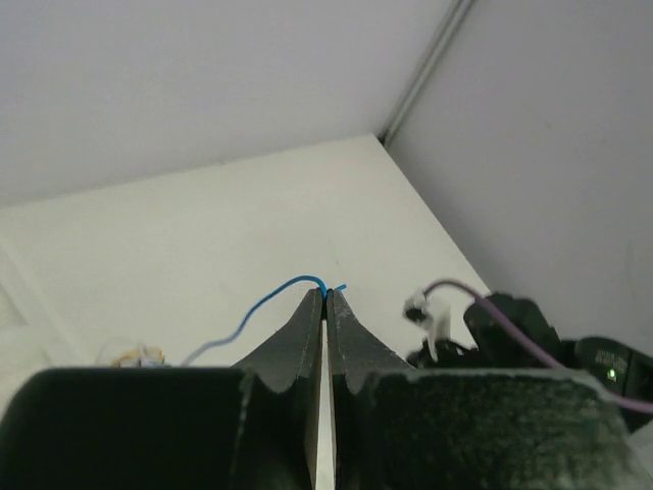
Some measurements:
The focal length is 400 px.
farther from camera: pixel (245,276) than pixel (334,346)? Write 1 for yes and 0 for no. 1
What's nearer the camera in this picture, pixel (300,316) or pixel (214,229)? pixel (300,316)
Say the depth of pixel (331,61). 28.7 inches
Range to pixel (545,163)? 29.0 inches
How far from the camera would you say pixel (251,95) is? 27.5 inches
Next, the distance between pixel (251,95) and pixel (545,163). 21.6 inches
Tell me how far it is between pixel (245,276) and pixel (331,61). 16.4 inches
